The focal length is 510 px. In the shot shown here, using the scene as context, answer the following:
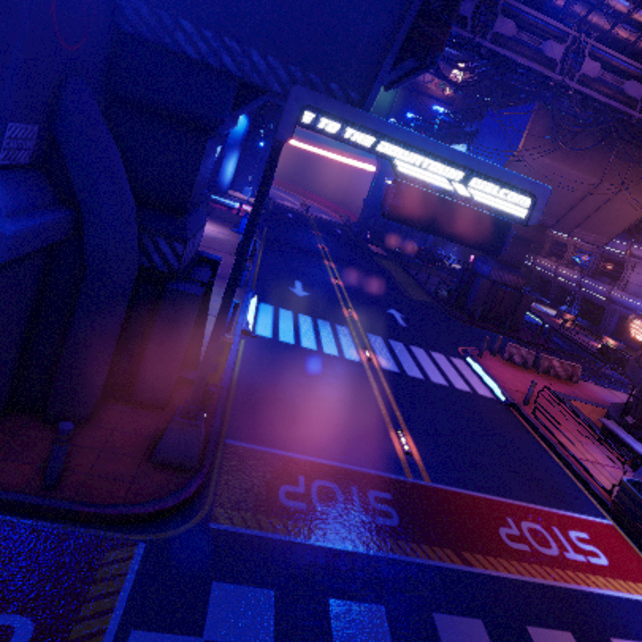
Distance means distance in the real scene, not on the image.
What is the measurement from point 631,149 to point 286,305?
2250cm

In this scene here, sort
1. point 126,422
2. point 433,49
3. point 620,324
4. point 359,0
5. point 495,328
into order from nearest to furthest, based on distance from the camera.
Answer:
1. point 359,0
2. point 433,49
3. point 126,422
4. point 495,328
5. point 620,324

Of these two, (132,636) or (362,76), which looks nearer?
(132,636)

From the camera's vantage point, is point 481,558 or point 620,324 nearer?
point 481,558

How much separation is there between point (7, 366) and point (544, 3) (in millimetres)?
25614

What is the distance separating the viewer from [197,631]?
24.8 ft

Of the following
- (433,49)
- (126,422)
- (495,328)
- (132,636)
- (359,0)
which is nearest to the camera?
(132,636)

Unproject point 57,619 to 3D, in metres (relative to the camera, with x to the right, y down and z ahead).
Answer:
(-3.16, 3.59, 7.22)

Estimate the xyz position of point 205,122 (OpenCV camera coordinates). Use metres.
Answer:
(-2.39, -4.20, 10.59)

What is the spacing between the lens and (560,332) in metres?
39.8

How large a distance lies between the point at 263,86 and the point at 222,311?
4671 millimetres

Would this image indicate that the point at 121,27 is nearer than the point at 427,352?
Yes

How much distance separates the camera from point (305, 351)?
18.3m

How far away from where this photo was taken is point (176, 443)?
10132 millimetres

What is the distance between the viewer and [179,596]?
7.96 metres

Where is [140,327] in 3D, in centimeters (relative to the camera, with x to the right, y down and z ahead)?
(-372, 5, 1135)

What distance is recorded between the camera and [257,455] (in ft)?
38.2

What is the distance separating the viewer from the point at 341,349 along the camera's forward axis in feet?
64.6

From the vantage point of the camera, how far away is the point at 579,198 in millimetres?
29234

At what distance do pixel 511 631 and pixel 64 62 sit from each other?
1198 centimetres

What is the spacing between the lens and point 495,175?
29.8 feet

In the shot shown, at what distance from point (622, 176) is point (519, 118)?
23.8 ft

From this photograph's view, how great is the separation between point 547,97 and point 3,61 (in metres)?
62.6
